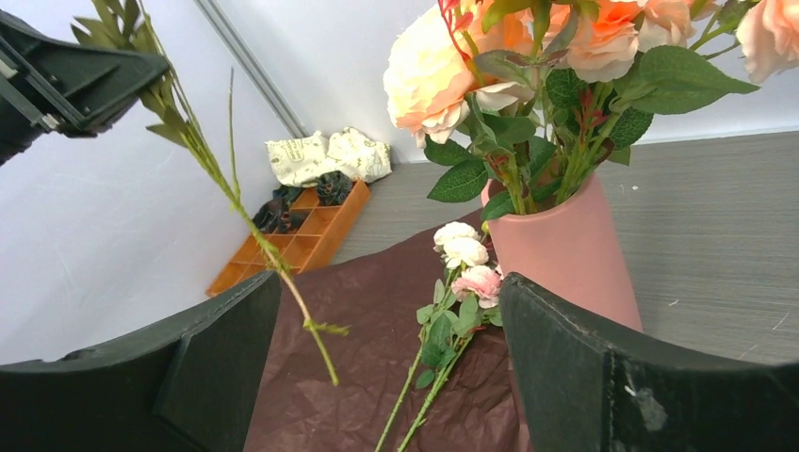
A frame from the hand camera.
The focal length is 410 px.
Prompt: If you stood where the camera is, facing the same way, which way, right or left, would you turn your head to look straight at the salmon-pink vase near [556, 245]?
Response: right

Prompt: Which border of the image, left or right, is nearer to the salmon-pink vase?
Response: right

